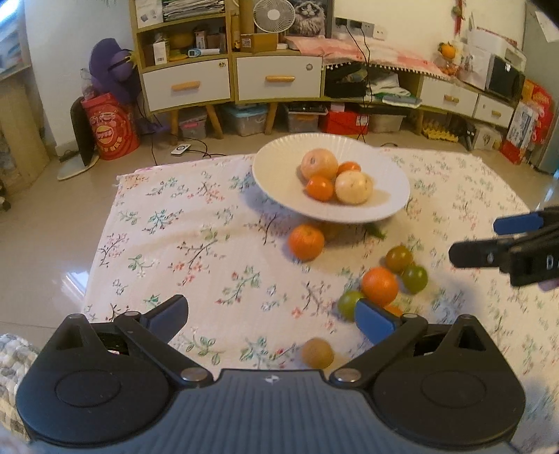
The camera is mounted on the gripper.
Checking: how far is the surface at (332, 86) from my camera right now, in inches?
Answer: 38in
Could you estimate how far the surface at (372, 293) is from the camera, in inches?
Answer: 9in
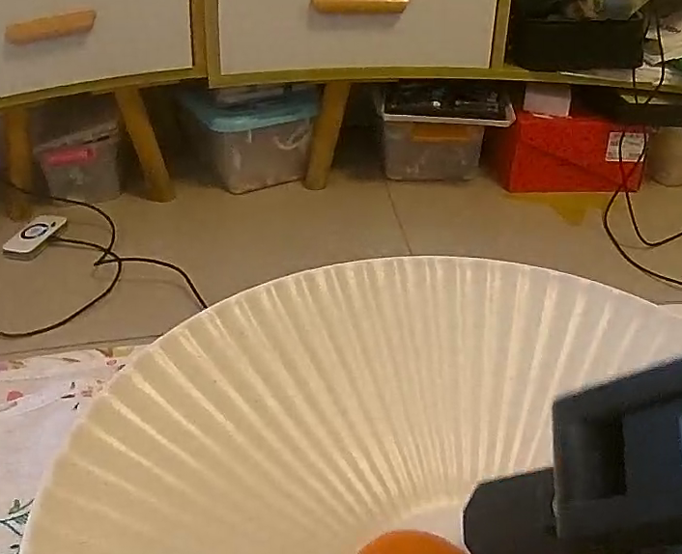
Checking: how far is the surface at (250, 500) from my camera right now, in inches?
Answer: 7in
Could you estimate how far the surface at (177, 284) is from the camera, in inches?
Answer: 34in
